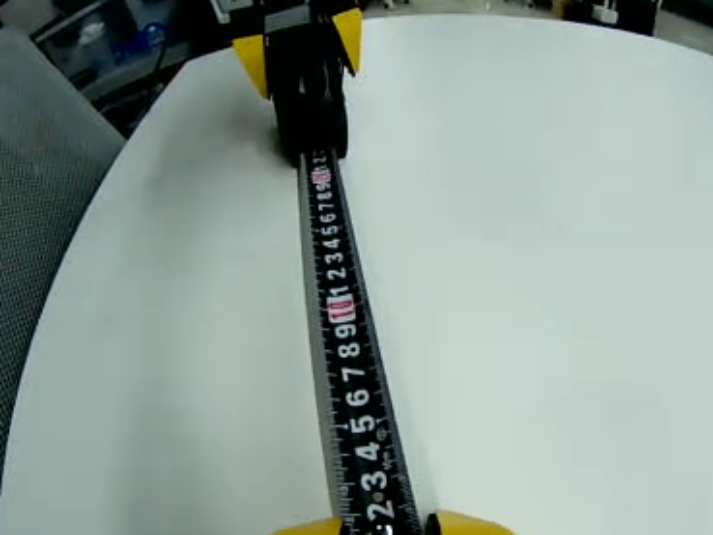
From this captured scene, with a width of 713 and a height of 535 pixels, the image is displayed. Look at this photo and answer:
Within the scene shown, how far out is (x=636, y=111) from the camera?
31.1cm

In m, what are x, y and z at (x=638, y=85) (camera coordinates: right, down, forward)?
(0.319, -0.231, 0.364)

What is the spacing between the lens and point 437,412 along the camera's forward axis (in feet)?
0.47

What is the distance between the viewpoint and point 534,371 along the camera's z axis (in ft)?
0.49

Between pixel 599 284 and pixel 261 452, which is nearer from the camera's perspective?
pixel 261 452

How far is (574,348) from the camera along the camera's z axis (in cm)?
15.3

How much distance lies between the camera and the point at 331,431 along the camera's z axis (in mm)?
128

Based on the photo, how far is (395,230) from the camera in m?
0.21

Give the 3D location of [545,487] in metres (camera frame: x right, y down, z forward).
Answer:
(0.066, 0.075, 0.116)

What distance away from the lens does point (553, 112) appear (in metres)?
0.30

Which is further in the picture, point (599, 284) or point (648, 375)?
point (599, 284)

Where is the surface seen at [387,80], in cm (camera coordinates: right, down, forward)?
(2.6, -18.2, 36.5)

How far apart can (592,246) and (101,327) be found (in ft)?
0.89

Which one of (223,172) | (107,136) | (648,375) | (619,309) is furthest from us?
(107,136)

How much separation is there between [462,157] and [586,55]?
363 millimetres

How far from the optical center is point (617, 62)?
0.42 metres

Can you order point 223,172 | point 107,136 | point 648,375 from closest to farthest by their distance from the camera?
1. point 648,375
2. point 223,172
3. point 107,136

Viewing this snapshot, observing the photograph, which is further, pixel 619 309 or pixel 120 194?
pixel 120 194

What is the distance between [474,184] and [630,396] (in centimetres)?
14.9

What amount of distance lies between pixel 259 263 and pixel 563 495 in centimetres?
17.4

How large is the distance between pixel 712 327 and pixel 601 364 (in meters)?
0.08

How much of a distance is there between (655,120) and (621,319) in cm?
27.6

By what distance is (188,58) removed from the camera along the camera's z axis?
38.93 inches
